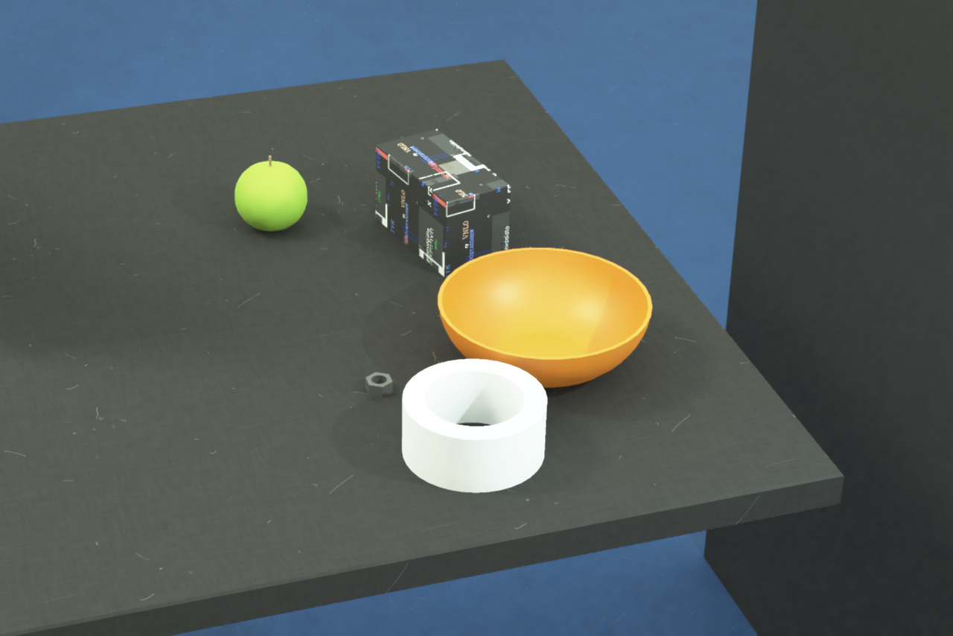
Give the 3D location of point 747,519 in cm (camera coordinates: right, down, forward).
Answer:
(20.5, 15.2, 173.9)

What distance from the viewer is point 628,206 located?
357.6cm

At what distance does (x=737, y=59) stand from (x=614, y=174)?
49.9 cm

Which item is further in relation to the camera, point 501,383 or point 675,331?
point 675,331

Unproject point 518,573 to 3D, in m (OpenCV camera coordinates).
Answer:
(0.051, 0.309, 2.789)

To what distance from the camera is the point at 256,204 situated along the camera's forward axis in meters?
2.007

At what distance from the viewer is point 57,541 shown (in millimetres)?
1654

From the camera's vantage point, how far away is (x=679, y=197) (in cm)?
360.5

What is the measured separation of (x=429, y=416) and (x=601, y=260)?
0.864ft

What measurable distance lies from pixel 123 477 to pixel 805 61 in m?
0.947

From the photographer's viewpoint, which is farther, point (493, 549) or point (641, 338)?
point (641, 338)

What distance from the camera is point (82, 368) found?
1.847 m

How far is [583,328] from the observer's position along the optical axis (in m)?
1.902

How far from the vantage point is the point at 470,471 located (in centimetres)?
170.6

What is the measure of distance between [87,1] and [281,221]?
2.284m

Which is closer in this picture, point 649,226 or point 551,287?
point 551,287

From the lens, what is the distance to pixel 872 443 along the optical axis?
2.337 meters
